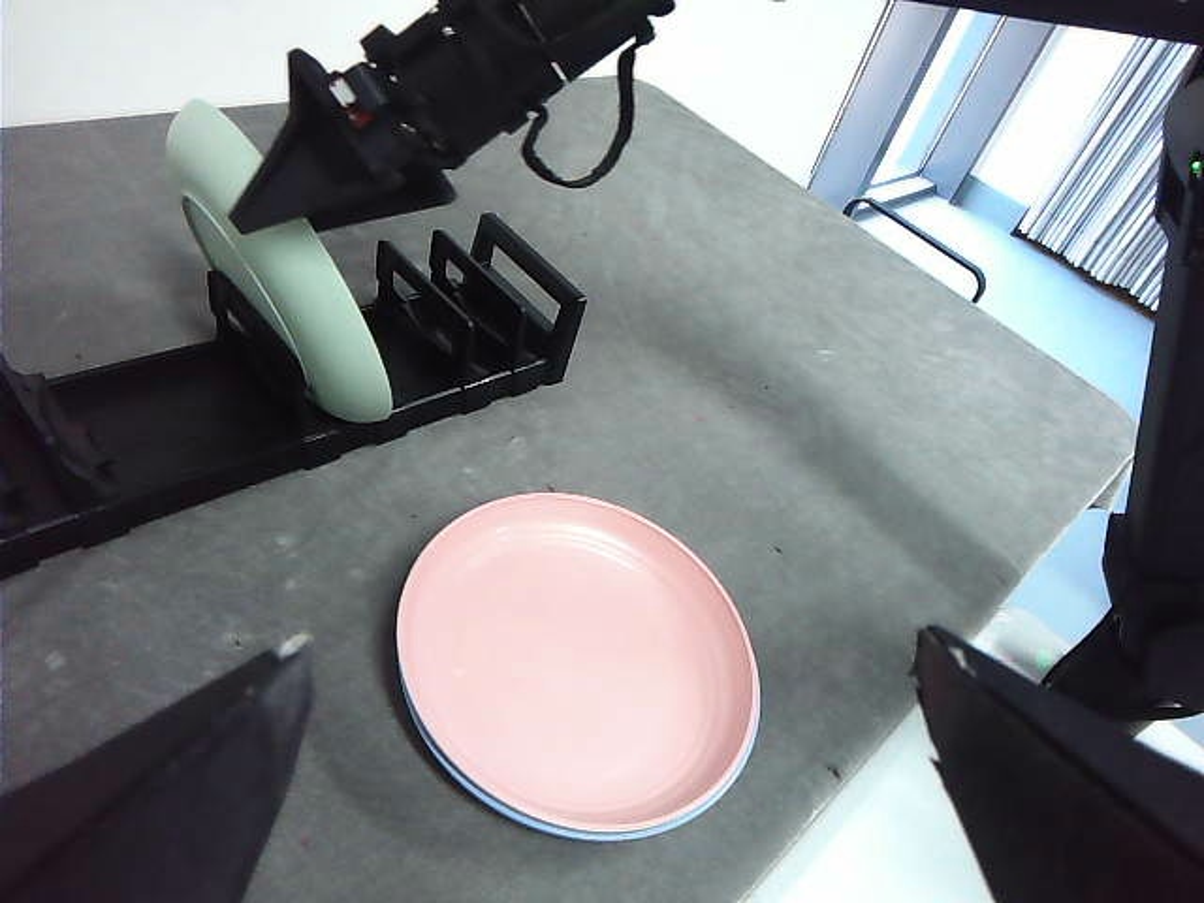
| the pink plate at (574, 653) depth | 48.6 cm |
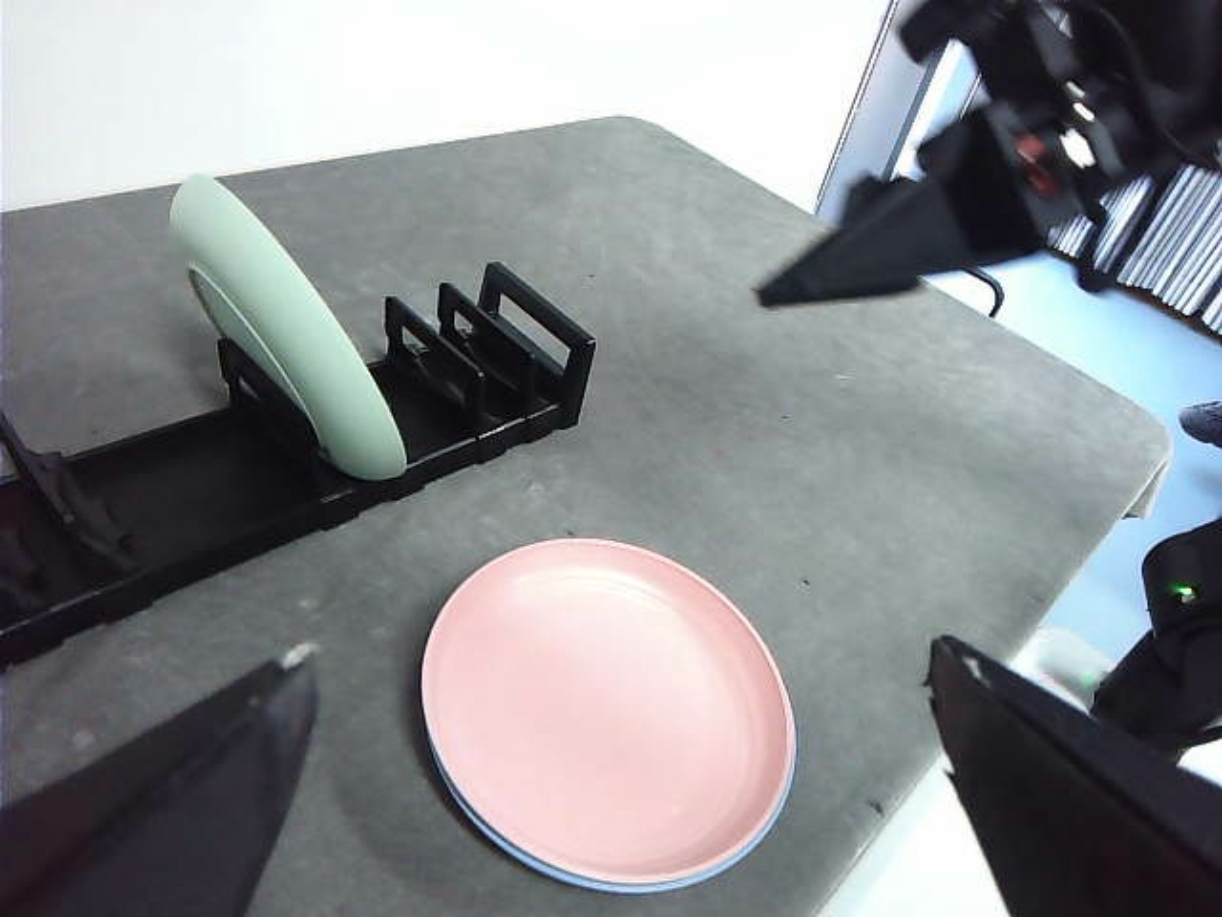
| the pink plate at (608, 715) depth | 48.0 cm |
